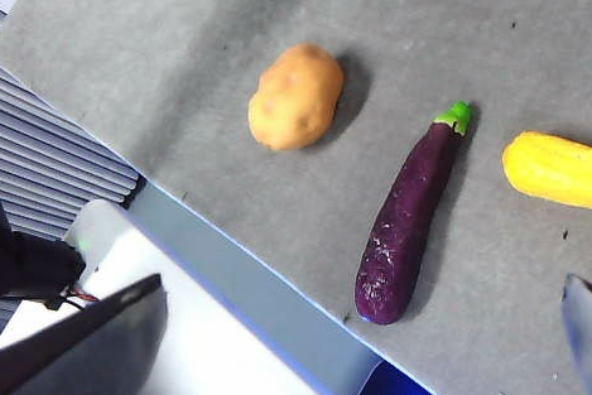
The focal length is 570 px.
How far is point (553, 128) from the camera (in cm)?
38.2
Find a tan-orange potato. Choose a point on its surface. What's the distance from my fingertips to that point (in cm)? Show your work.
Where the fingertips would meet: pixel (366, 288), depth ~ 13.4 cm
Tan-orange potato: pixel (290, 110), depth ~ 44.7 cm
Ahead = object depth - fingertip depth = 44.7 - 13.4 = 31.3 cm
Right of the fingertips ~ -6.0 cm
Down from the fingertips ~ -8.0 cm
Total distance = sqrt(ahead**2 + right**2 + down**2) = sqrt(31.3**2 + (-6.0)**2 + (-8.0)**2) = 32.9 cm
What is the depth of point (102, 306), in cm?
10.9
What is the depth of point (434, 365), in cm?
36.9
